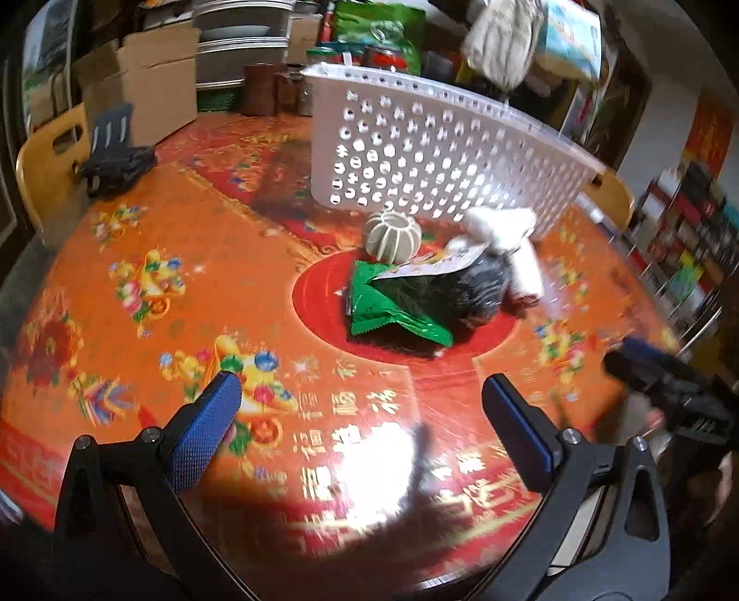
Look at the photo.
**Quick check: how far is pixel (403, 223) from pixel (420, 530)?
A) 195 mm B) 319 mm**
A

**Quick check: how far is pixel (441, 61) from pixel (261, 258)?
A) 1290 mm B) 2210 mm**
A

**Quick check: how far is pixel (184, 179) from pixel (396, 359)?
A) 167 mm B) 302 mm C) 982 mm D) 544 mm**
B

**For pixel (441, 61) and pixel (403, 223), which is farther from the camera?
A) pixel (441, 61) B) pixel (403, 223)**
A

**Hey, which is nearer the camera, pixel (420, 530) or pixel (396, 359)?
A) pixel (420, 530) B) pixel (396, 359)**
A

